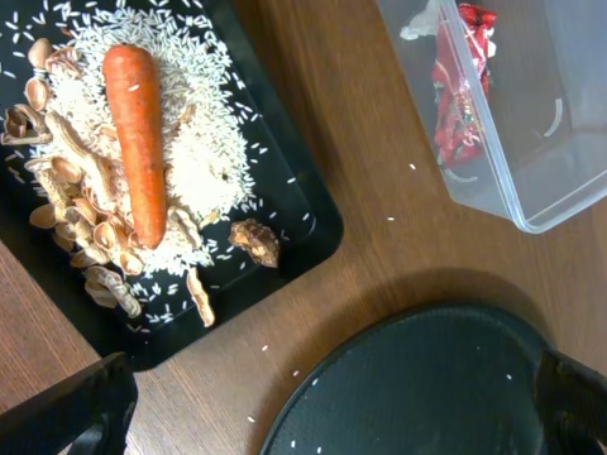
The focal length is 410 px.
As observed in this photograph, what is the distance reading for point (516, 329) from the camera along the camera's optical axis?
1.351 ft

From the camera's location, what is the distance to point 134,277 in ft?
1.007

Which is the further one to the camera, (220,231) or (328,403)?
(328,403)

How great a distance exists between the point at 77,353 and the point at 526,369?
43.2cm

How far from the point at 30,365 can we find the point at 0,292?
0.056 m

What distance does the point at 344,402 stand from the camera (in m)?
0.375

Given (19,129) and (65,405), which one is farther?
(19,129)

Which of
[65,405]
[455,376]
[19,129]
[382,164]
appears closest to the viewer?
[65,405]

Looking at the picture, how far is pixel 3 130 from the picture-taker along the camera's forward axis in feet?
0.888

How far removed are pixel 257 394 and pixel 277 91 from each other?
24.8 cm

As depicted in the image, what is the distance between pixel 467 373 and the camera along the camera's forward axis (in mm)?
409

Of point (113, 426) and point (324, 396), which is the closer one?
point (113, 426)

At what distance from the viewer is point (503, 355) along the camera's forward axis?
16.45 inches

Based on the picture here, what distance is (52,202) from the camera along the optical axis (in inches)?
11.02

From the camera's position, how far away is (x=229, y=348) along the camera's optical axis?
1.120ft

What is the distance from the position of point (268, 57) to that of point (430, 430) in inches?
15.10

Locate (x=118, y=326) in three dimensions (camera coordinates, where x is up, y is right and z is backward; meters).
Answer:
(-0.072, -0.133, -0.308)

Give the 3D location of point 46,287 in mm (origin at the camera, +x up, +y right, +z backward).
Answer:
(-37, -158, -266)

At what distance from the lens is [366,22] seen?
0.322m

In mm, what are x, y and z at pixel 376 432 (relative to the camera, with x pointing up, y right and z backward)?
(-199, 71, -392)

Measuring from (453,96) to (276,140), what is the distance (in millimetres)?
132

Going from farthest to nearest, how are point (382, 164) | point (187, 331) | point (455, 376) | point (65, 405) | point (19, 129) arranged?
point (455, 376)
point (382, 164)
point (187, 331)
point (19, 129)
point (65, 405)

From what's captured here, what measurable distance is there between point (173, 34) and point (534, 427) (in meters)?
0.536
